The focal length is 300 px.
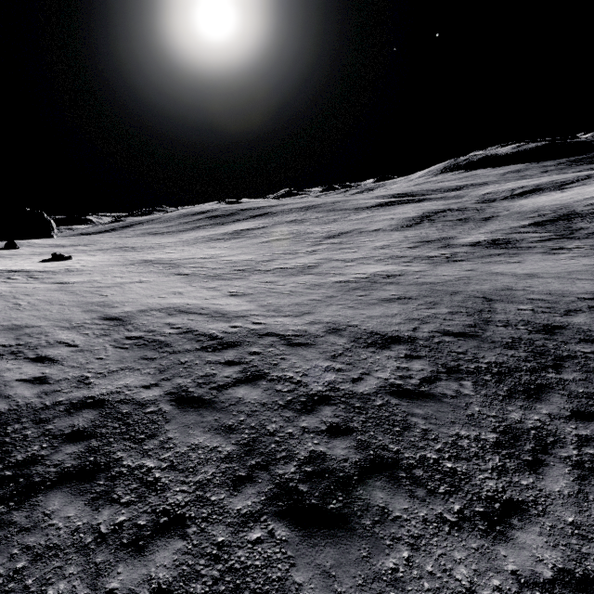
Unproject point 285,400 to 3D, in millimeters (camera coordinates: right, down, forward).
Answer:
(-306, 2733, 7844)

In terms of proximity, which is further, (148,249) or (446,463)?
(148,249)

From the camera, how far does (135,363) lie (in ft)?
30.9

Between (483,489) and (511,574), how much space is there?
131 cm

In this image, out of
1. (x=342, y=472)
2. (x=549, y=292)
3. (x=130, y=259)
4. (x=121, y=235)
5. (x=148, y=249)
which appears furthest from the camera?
(x=121, y=235)

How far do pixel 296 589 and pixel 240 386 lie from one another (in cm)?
471

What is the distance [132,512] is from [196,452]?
1464 mm

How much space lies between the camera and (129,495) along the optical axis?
551 centimetres

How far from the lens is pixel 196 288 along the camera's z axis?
17.2m

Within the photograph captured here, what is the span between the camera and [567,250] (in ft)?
64.0

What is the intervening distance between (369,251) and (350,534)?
2172 cm

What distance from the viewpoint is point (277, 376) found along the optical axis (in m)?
8.84

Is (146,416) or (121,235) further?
(121,235)

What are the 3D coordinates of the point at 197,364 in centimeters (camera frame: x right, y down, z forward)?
(-318, 215, 947)

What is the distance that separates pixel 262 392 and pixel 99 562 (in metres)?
4.41

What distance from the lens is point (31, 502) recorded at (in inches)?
210

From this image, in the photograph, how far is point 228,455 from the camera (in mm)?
6383

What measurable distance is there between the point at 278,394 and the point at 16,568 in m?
5.36

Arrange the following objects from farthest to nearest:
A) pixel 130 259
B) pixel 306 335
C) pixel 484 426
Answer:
pixel 130 259, pixel 306 335, pixel 484 426

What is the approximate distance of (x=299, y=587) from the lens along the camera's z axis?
4328 mm

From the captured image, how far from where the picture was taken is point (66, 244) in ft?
170

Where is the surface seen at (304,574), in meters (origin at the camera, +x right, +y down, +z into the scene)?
(0.12, 4.18, 4.48)
